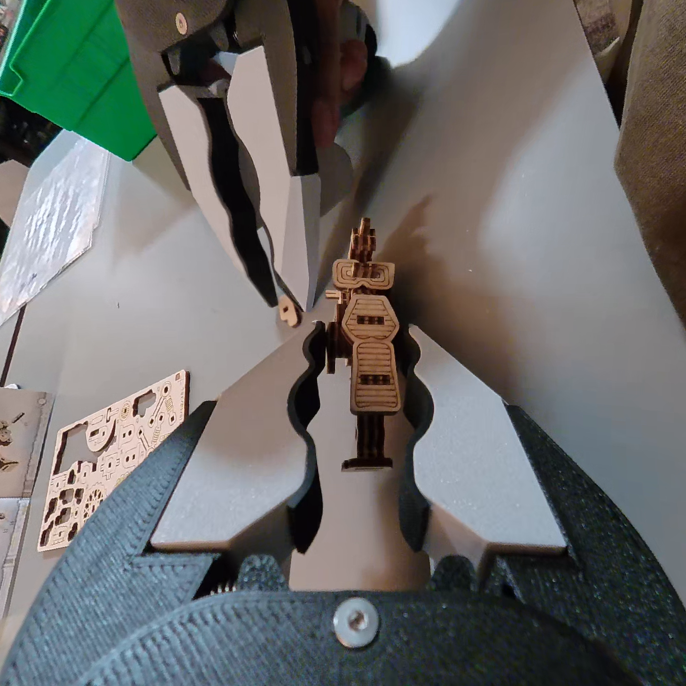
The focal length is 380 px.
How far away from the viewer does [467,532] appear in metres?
0.062

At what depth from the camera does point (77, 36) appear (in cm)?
31.1

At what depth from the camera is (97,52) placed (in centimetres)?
32.3

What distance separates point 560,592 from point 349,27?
0.714 ft

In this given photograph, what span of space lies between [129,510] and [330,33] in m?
0.175

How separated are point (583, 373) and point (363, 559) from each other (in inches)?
4.06

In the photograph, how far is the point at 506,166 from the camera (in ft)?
0.511

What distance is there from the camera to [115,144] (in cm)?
39.3

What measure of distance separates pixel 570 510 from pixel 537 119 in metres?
0.155

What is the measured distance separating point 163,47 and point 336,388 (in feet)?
0.491

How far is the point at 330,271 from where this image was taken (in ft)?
0.648

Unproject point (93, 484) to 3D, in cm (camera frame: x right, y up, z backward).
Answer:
(-16.9, -9.8, -26.4)

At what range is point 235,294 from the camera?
0.239 metres

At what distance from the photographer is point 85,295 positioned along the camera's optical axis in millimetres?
381

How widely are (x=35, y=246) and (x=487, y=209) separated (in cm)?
59.5

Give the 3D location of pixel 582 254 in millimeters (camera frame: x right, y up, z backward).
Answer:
(83, 30, -128)

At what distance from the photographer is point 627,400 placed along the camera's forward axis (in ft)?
0.350

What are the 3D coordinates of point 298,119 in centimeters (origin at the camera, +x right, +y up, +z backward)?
(-1.5, 7.8, -14.0)
